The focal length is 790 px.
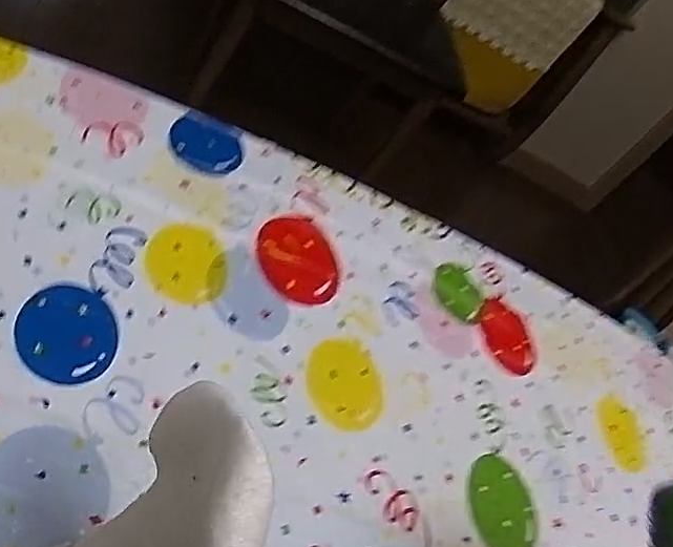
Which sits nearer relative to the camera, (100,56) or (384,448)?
(384,448)

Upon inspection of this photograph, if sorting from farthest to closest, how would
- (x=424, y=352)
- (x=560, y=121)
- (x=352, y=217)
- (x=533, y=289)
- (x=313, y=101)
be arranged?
1. (x=560, y=121)
2. (x=313, y=101)
3. (x=533, y=289)
4. (x=352, y=217)
5. (x=424, y=352)

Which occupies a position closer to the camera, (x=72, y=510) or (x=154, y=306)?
(x=72, y=510)

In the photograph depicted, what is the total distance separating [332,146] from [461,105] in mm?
380

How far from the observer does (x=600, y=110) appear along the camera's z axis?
198.7cm

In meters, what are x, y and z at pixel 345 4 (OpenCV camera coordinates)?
(0.026, -0.460, 1.291)

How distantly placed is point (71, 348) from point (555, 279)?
1.727 meters

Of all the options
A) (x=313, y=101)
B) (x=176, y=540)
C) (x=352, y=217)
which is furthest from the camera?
(x=313, y=101)

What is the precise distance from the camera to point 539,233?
1964 mm

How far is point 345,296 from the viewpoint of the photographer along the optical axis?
356 millimetres

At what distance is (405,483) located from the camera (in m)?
0.309

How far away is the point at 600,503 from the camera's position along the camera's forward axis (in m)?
0.370

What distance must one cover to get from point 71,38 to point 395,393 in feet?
4.674

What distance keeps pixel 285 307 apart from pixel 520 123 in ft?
5.725

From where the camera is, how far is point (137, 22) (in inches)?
65.72

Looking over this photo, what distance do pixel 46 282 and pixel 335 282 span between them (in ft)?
0.437

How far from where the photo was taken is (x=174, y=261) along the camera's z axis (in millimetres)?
313

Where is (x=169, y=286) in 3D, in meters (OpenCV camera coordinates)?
(-0.065, 0.004, 0.304)

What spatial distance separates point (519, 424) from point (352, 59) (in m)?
1.002

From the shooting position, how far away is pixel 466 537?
12.23 inches

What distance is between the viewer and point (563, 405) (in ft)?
1.305

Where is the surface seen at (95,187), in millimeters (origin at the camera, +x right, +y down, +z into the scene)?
(-99, -37, 314)

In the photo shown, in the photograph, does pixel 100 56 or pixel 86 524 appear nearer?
pixel 86 524
